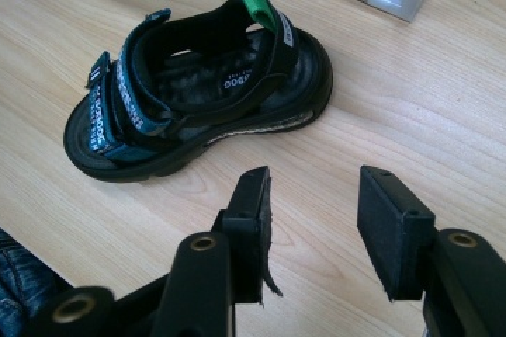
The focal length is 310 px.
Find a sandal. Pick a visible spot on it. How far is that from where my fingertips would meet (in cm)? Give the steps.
Where the fingertips would meet: pixel (314, 191), depth ≈ 11.2 cm
Sandal: pixel (207, 80), depth ≈ 21.0 cm
Ahead = object depth - fingertip depth = 21.0 - 11.2 = 9.8 cm
Right of the fingertips ≈ -6.6 cm
Down from the fingertips ≈ -7.0 cm
Total distance = sqrt(ahead^2 + right^2 + down^2) = sqrt(9.8^2 + (-6.6)^2 + (-7.0)^2) = 13.7 cm
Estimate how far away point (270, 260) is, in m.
0.21
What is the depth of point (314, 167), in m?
0.22
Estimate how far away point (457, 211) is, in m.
0.20
